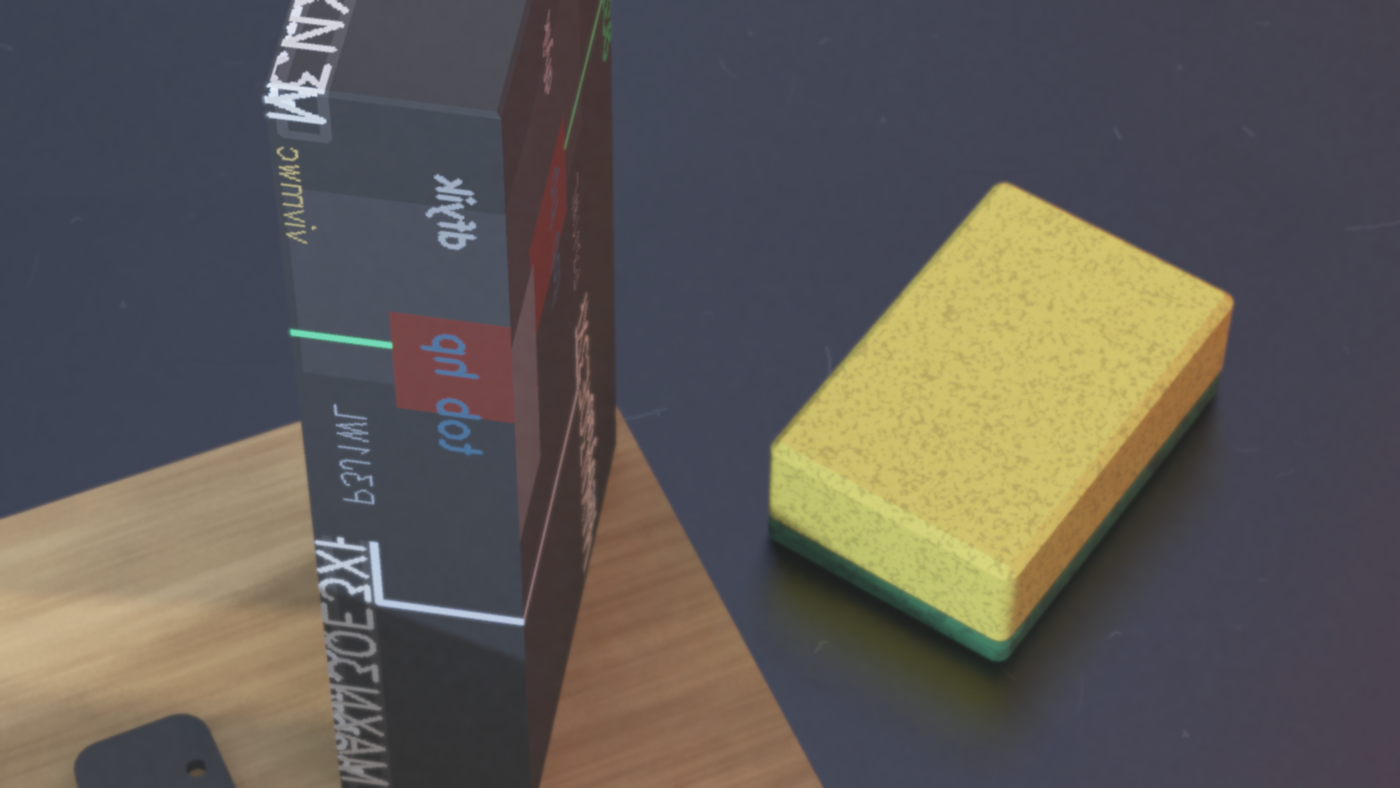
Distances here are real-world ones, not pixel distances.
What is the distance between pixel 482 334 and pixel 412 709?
0.373ft

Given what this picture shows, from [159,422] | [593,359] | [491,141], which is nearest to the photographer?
[491,141]

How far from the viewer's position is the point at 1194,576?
80.9cm

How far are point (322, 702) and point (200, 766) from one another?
2.7 centimetres

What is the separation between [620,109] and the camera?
888mm

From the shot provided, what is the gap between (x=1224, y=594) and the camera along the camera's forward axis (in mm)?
806

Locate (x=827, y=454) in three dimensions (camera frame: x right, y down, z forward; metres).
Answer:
(0.025, 0.012, 0.790)

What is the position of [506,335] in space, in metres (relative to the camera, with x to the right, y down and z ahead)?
(-0.032, -0.010, 0.658)

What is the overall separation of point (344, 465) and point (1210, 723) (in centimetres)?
19.3

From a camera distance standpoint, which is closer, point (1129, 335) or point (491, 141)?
point (491, 141)

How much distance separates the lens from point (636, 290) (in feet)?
2.805

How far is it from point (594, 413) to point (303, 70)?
175 mm

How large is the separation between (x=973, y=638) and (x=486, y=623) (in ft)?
0.382

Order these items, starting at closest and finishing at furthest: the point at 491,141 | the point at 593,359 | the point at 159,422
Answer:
the point at 491,141
the point at 593,359
the point at 159,422

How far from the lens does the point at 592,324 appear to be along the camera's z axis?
2.501ft

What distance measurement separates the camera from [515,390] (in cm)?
67.1

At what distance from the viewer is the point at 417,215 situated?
63.8cm

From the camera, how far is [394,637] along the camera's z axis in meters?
0.730

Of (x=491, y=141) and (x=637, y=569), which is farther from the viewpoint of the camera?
(x=637, y=569)

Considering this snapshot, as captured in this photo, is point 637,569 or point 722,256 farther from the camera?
point 722,256

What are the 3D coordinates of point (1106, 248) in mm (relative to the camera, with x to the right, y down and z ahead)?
(83, -30, 824)

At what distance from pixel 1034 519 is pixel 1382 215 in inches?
5.40

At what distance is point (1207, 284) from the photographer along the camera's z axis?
0.819 meters
